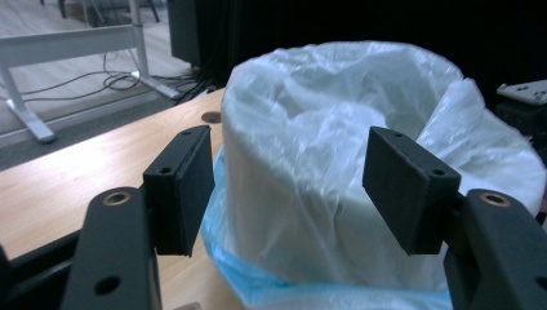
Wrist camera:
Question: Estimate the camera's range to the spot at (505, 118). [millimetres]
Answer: The depth is 327 mm.

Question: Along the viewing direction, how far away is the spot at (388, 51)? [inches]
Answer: I'd say 9.0 in.

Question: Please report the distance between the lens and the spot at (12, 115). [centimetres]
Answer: Looks like 146.6 cm.

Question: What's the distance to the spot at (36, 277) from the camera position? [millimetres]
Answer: Roughly 63 mm from the viewpoint.

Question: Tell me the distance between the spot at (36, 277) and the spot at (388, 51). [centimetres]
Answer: About 25.0 cm.

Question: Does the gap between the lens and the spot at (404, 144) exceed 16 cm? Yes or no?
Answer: No

